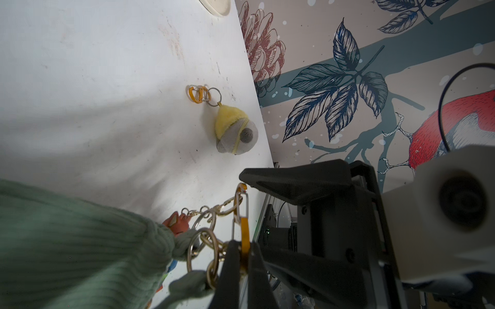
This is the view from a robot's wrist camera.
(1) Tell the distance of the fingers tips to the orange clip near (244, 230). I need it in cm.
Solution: I'd put it at 1.0 centimetres.
